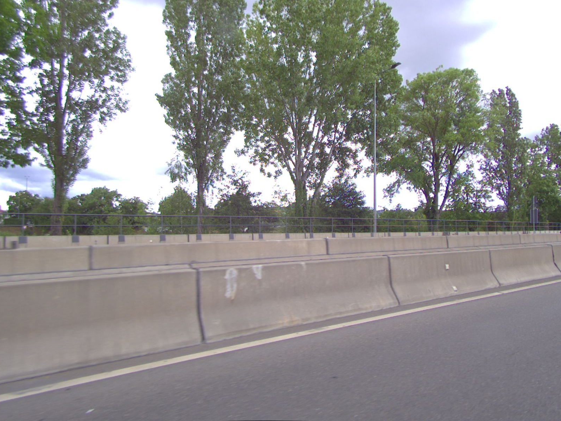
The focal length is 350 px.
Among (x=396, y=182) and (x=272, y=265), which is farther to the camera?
(x=396, y=182)

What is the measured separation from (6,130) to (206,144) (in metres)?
11.6

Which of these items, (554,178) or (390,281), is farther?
(554,178)

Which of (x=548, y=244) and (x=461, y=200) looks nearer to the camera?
(x=548, y=244)

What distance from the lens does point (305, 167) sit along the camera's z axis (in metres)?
26.2

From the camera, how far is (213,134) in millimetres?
20376

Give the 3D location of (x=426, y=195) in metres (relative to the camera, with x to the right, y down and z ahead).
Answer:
(15.28, -1.46, 36.84)

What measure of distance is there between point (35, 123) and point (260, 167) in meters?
17.0

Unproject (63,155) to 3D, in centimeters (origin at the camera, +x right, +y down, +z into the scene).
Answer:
(-1058, -257, 1648)

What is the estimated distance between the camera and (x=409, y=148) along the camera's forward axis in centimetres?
3525

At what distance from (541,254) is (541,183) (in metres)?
62.2

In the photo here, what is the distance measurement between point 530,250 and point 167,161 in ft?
72.9

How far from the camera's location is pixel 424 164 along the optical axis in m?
39.2

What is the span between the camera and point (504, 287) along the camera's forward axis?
24.7 ft

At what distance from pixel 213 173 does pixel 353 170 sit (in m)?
13.4

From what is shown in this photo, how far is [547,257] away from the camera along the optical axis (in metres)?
10.1

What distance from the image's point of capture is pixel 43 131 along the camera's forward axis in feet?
53.6

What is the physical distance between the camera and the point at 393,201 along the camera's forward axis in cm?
4390

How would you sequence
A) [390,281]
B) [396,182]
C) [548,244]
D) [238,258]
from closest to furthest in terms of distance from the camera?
[238,258]
[390,281]
[548,244]
[396,182]

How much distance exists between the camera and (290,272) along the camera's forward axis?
16.0 feet

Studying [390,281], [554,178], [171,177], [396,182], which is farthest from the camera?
[554,178]

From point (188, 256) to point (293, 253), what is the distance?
1.64m

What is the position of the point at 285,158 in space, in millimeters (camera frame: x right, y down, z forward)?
(415, -3994, 27549)
